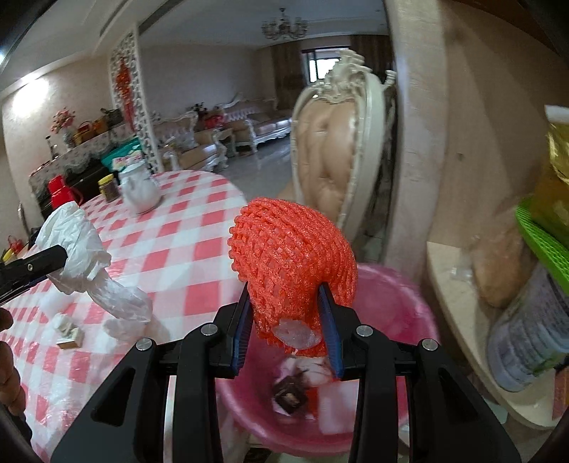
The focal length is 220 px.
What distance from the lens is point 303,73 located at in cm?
427.7

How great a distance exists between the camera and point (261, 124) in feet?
12.755

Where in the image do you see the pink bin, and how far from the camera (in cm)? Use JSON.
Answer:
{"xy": [398, 306], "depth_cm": 24.1}

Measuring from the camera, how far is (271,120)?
444.5 centimetres

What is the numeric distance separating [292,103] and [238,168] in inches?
115.12

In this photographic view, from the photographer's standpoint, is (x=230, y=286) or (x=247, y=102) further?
(x=247, y=102)

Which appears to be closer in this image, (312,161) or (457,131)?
(457,131)

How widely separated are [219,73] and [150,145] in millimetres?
2682

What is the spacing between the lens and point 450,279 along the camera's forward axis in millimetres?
214

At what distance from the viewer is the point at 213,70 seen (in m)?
3.334

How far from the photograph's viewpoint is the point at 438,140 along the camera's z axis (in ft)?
0.709

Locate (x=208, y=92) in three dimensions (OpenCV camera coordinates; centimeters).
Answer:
(-153.3, -280.3, 343.5)

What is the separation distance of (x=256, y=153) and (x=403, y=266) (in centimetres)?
406.4

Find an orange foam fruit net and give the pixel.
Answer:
(294, 260)

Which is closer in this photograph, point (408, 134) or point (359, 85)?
point (408, 134)

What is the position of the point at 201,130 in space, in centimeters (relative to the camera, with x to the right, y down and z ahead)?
(-148.7, -182.2, 330.7)

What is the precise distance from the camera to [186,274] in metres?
0.324

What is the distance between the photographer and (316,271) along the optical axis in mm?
108

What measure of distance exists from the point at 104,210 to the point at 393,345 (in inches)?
39.36
